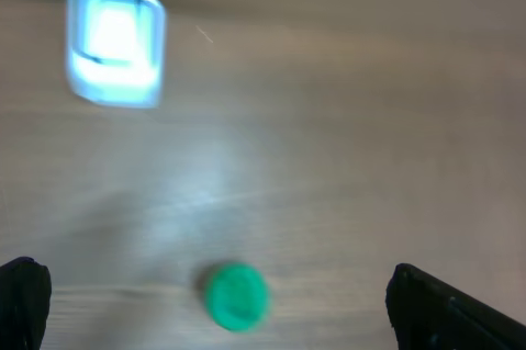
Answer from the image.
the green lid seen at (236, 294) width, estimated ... 0.067 metres.
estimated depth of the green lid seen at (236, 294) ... 0.355 metres.
